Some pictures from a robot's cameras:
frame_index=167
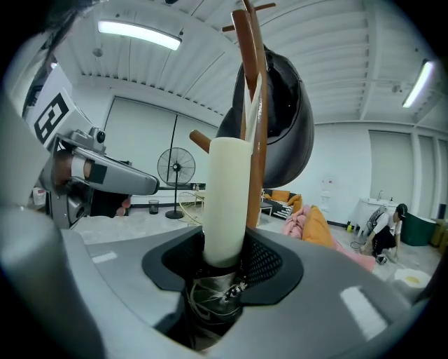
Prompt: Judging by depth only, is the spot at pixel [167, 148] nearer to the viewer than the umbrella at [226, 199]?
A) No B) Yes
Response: A

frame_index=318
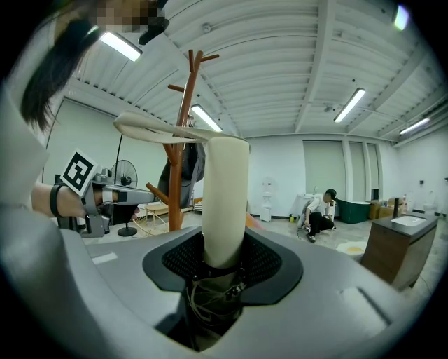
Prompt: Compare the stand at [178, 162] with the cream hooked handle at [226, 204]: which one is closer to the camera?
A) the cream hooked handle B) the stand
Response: A

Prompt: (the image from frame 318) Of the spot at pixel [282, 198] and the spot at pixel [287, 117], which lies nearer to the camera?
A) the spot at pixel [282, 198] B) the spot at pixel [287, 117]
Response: B

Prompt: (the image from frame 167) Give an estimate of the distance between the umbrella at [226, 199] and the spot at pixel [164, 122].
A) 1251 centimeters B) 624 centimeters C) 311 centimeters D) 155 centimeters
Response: C

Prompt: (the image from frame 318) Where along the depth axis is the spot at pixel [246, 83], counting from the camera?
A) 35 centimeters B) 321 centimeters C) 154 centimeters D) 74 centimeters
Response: C

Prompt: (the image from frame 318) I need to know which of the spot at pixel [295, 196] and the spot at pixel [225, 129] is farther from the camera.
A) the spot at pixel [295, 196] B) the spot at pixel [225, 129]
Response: B

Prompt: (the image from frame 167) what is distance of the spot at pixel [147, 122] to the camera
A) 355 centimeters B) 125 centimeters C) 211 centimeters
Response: C

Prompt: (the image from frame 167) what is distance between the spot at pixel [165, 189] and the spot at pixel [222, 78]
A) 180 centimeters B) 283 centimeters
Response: B

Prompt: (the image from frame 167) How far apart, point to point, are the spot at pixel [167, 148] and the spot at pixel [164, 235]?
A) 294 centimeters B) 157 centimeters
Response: A

